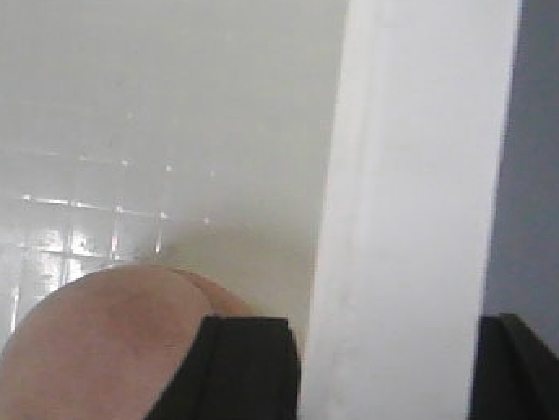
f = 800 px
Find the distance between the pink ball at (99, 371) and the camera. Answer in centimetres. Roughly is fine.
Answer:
25 cm.
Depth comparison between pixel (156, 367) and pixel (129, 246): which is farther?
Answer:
Pixel (129, 246) is further away.
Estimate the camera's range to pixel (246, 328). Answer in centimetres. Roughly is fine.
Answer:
About 11 cm from the camera.
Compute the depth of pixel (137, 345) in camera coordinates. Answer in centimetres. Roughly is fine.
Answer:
It's 26 cm away.
